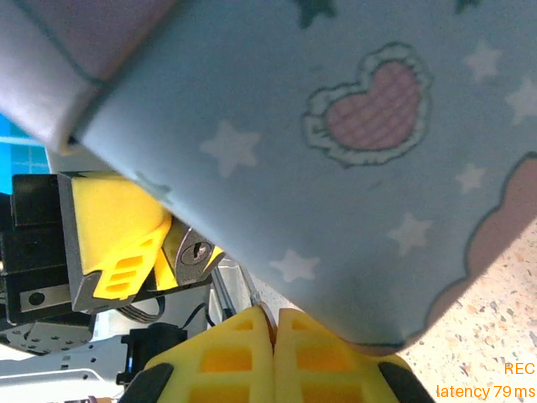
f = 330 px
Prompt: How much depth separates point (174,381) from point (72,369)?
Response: Around 32.2 centimetres

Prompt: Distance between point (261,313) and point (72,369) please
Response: Around 40.7 centimetres

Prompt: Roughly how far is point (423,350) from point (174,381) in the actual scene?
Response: Around 13.1 centimetres

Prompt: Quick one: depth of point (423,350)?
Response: Around 14.9 centimetres

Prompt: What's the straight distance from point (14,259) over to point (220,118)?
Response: Around 15.3 centimetres

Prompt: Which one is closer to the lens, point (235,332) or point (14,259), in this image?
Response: Point (235,332)

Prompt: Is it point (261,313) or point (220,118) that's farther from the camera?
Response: Point (261,313)

